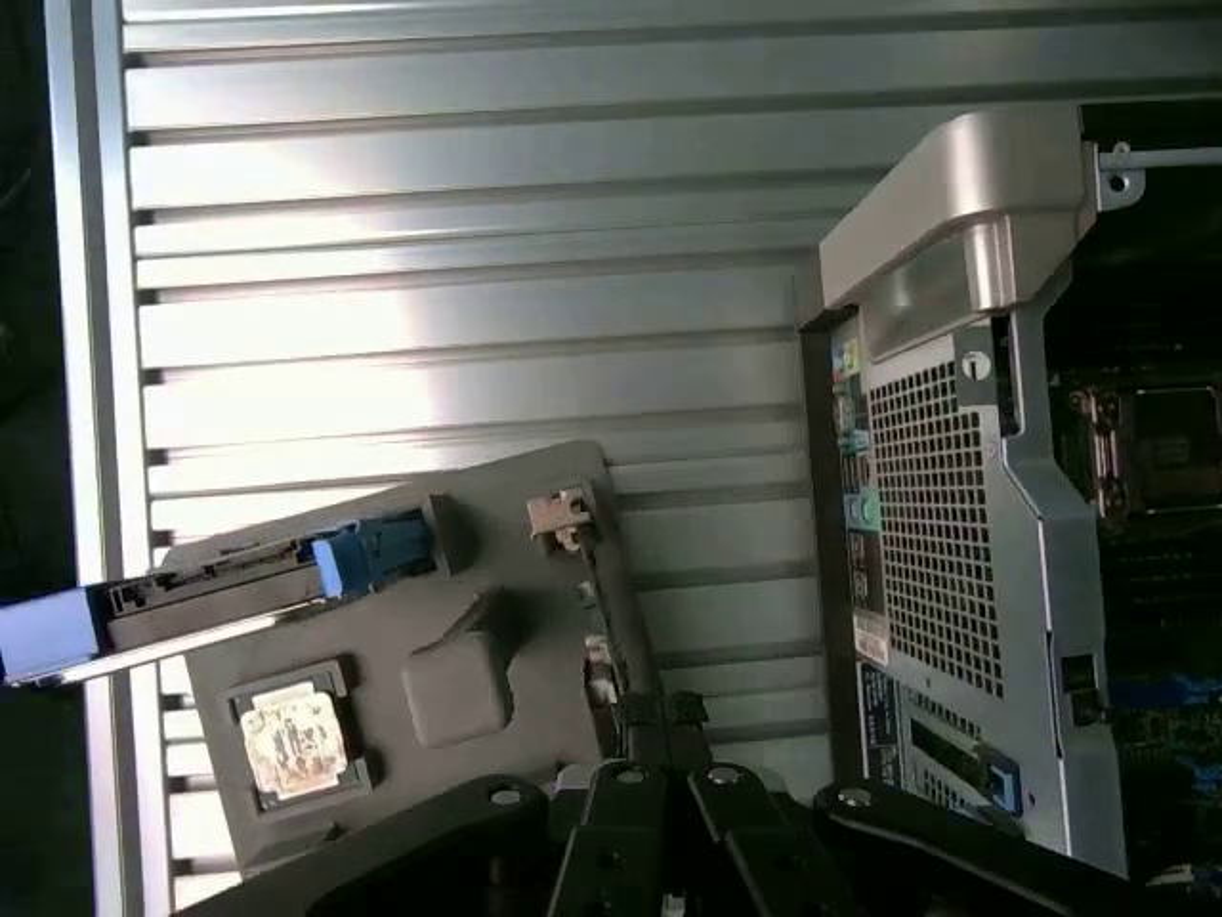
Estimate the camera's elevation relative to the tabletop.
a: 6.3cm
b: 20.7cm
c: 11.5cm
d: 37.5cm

d

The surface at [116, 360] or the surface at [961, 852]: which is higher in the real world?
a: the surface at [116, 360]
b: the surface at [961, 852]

b

